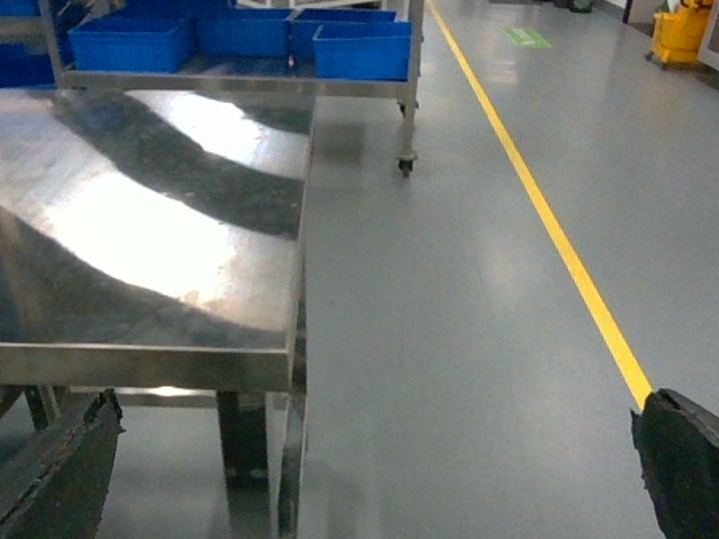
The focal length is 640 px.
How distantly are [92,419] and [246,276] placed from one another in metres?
0.438

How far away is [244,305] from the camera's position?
0.485 meters

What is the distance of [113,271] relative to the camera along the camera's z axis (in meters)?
0.518

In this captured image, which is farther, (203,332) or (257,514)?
(257,514)

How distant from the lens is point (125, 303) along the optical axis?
47.8 centimetres

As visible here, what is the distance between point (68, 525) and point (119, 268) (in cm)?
47.3

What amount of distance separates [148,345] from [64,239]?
0.193 metres

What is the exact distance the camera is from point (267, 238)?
57.9cm

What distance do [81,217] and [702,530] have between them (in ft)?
1.989

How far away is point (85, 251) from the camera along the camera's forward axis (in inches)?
21.59

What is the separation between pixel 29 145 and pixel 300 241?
1.374 feet

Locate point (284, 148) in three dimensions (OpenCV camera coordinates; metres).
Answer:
(-0.092, -0.148, 0.782)

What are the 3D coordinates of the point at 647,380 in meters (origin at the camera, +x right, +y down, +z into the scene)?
(0.720, 0.281, 1.674)

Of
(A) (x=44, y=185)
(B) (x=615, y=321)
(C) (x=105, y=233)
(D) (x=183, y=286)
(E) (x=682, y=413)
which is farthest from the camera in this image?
(B) (x=615, y=321)

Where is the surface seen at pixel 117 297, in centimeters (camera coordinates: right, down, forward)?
(-18.7, 2.2, 48.7)

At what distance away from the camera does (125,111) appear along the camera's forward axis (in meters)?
0.886

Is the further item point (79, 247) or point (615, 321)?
point (615, 321)

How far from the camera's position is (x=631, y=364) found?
1729 millimetres

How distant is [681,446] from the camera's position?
9.3cm

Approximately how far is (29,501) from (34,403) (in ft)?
4.446

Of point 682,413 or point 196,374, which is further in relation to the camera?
point 196,374

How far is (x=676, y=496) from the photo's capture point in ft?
0.308

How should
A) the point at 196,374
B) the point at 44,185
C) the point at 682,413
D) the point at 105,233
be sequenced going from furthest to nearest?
the point at 44,185 > the point at 105,233 > the point at 196,374 > the point at 682,413
